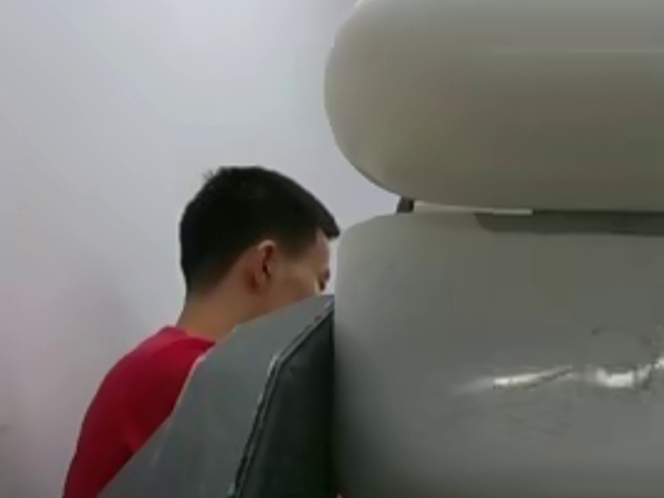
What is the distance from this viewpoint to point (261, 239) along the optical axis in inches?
49.56

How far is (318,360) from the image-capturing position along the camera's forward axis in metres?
0.091

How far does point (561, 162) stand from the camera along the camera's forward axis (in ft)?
0.278

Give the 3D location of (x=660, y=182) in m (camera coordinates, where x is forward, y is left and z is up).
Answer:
(0.083, -0.029, 0.006)

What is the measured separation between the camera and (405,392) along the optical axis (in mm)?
88

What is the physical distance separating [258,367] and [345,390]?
10mm

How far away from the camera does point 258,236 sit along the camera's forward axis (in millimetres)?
1260

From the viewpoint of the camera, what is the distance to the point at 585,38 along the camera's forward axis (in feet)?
0.267

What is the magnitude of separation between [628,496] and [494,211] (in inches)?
1.13

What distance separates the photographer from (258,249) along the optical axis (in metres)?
1.256

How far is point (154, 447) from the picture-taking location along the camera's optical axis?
0.244 feet

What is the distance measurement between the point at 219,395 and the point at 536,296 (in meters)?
0.029

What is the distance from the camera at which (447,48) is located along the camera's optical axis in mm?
84

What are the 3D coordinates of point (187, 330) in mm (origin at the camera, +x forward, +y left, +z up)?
(1276, 179, -104)

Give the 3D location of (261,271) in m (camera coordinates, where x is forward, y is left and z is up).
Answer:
(1.257, 0.086, -0.029)
